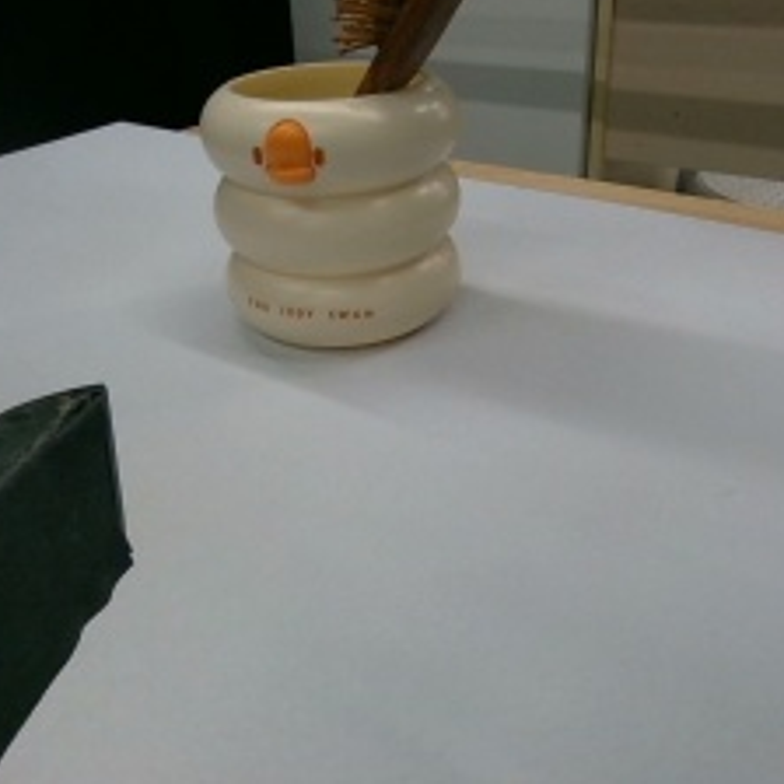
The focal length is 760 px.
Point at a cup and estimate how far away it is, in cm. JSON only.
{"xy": [341, 187], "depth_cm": 27.4}
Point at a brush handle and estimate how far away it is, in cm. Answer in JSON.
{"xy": [411, 22], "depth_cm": 25.9}
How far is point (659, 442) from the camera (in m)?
0.253
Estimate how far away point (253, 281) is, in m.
0.309
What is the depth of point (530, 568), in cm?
20.7
